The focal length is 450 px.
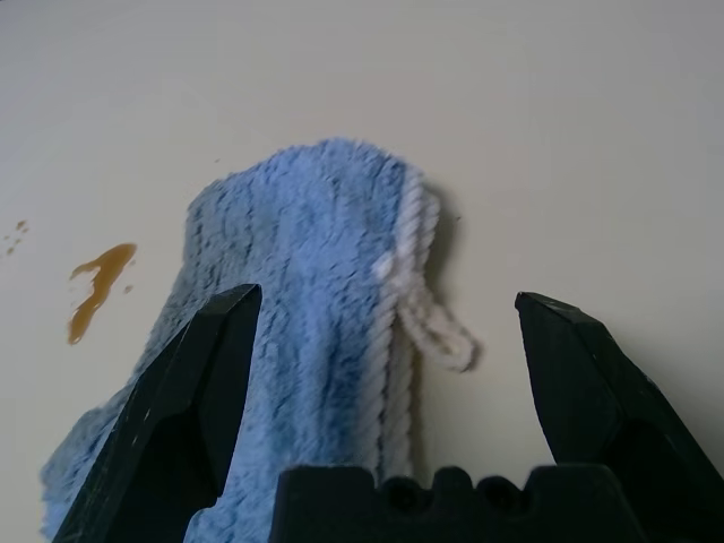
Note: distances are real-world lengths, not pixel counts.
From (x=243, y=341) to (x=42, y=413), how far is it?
17.6cm

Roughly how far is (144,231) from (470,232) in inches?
7.57

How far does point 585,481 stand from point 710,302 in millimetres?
117

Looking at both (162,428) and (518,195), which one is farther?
(518,195)

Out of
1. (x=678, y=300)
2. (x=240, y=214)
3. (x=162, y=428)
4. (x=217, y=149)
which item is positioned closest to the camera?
(x=162, y=428)

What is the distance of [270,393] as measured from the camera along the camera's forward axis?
0.513ft

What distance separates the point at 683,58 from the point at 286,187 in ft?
0.57

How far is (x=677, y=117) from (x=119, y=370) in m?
0.27

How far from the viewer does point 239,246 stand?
0.20 metres

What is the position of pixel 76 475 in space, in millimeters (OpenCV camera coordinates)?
(-99, 73, 157)

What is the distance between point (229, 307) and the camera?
104 mm

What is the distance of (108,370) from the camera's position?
0.707 feet

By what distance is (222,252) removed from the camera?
7.86 inches

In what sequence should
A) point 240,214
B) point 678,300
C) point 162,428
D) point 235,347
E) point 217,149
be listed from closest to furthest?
point 162,428 → point 235,347 → point 678,300 → point 240,214 → point 217,149

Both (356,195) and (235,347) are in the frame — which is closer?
(235,347)

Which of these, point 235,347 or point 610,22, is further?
point 610,22

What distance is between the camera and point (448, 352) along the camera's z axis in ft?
0.53

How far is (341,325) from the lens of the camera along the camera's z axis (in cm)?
15.6

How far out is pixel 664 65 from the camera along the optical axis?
0.609 ft

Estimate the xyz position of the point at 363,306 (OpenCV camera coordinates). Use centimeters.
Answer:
(0.3, 1.2, 15.6)

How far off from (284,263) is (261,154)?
0.10m

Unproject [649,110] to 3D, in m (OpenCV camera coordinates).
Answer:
(0.119, -0.065, 0.178)

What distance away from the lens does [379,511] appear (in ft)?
0.19
